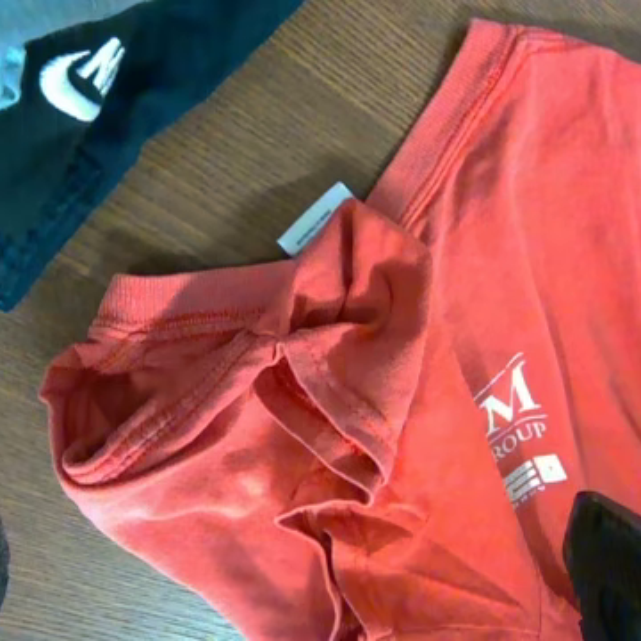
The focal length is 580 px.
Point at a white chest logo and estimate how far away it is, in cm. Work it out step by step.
Position in the image: (97, 72)
Opposite edges: (52, 59), (111, 84)
Span in the image = sqrt((111 - 52)^2 + (84 - 59)^2) = 64 px
Actual span ≈ 1.5 cm
Depth = focal length * actual span / span in the image = 580 * 1.5 / 64 = 13.6 cm
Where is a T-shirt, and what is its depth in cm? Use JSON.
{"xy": [551, 328], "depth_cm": 25.3}
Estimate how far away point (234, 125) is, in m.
0.202
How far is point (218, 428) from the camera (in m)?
0.190
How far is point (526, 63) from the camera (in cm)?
22.2
